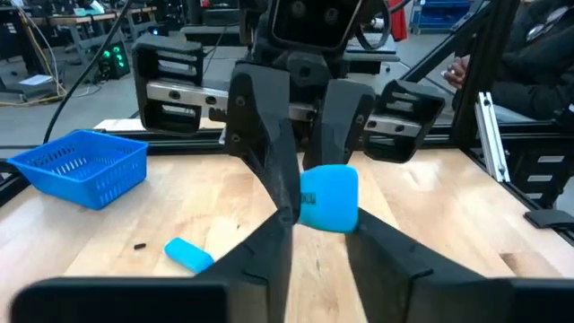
Prompt: For alignment with the light-blue eraser at (182, 251), what lateral step should the arm take?
Response: 12.4 cm left

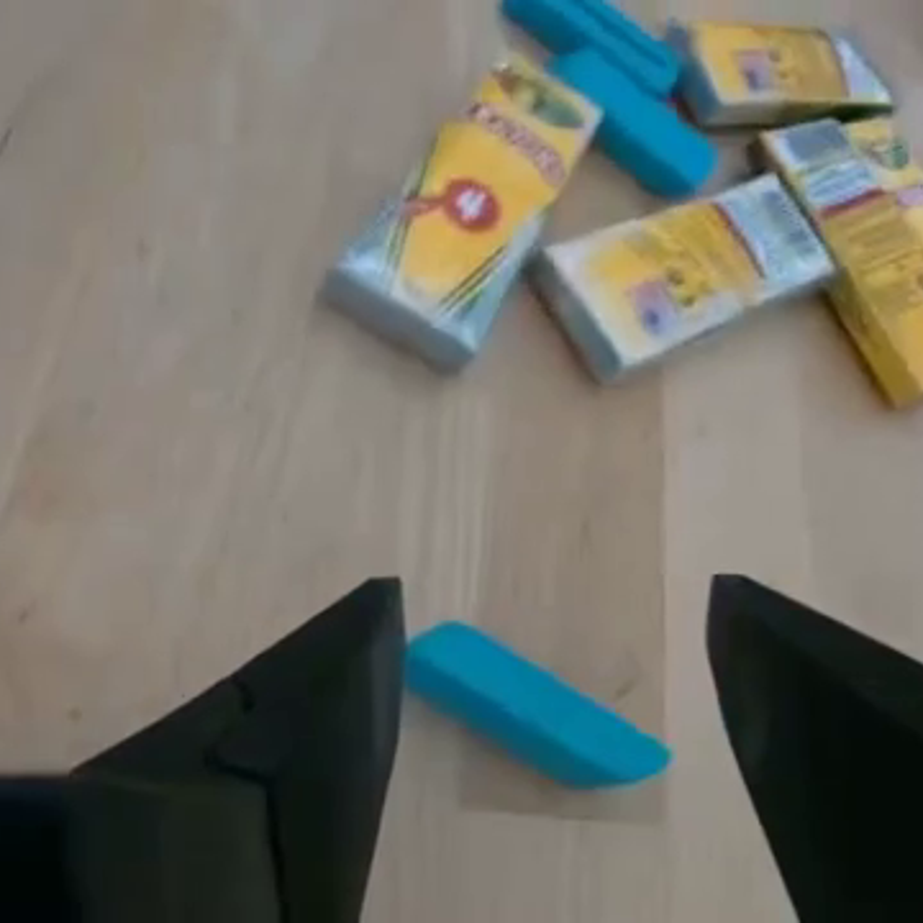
Prompt: For alignment with the light-blue eraser at (519, 706), what lateral step should the arm take?
Response: 0.2 cm left

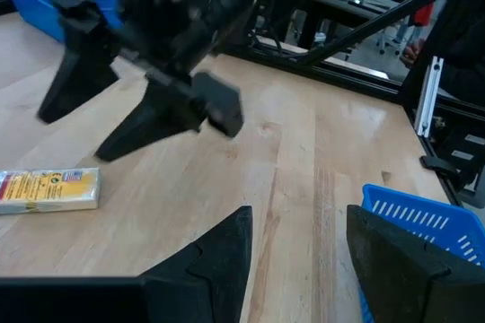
Prompt: For alignment with the yellow pack at (51, 189), what lateral step should the arm take?
Response: 18.3 cm left

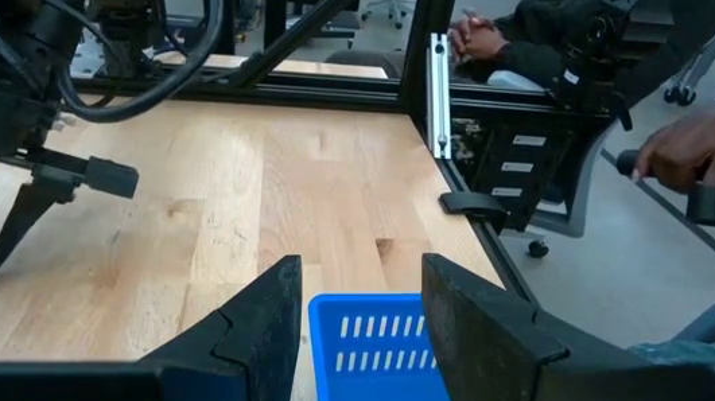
Prompt: For alignment with the blue slatted plastic basket at (383, 392), what lateral step should the arm take?
Response: 2.5 cm right

